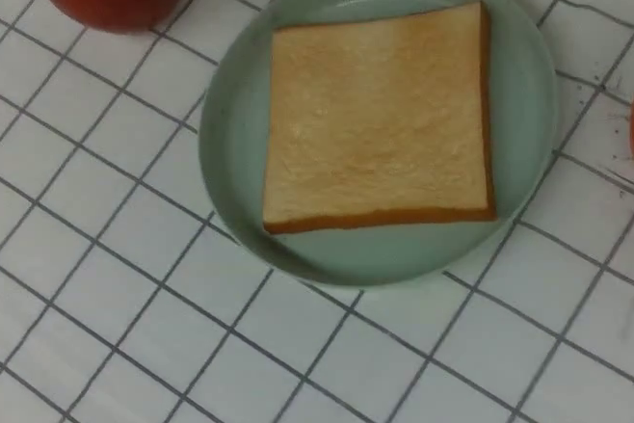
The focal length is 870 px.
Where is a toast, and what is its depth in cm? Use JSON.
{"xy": [380, 89], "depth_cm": 44.4}
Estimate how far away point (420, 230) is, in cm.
43.2
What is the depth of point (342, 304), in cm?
43.3
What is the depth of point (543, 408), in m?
0.396
